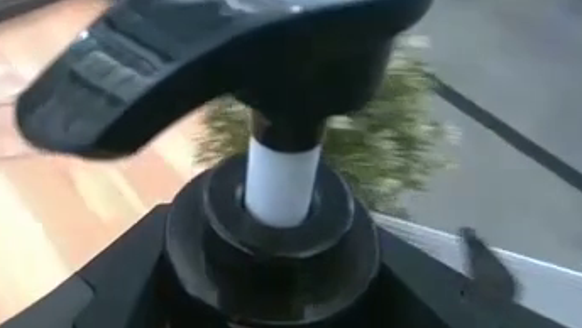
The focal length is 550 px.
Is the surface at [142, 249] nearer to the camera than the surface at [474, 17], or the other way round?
The surface at [142, 249]
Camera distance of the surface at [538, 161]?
1.94m
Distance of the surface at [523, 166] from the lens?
1.90m
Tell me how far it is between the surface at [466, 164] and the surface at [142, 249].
1.88m
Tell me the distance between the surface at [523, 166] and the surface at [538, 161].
0.07m
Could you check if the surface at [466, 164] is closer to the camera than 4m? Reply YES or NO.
YES
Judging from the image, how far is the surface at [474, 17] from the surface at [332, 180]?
2.52m
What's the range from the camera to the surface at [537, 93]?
2.16m
